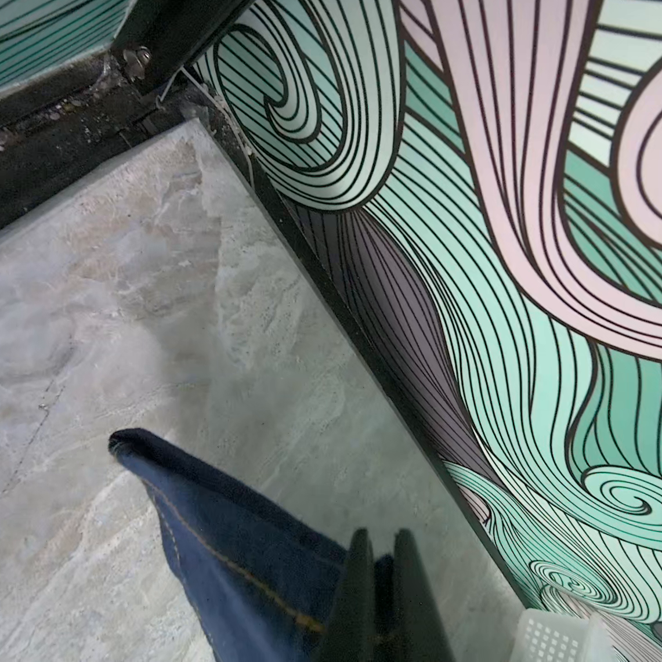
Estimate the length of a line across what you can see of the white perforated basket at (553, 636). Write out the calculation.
Physical span: about 13.5 cm
Edge pixels: (516, 635), (608, 635)
Span in pixels = 608 - 516 = 92 px
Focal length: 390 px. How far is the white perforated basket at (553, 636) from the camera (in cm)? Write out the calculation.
Depth = focal length * physical span / span in pixels = 390 * 13.5 / 92 = 57.2 cm
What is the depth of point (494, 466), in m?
0.418
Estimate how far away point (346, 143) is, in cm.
23.5
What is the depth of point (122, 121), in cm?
23.7
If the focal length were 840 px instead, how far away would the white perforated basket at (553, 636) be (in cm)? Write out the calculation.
Depth = focal length * physical span / span in pixels = 840 * 13.5 / 92 = 123.3 cm
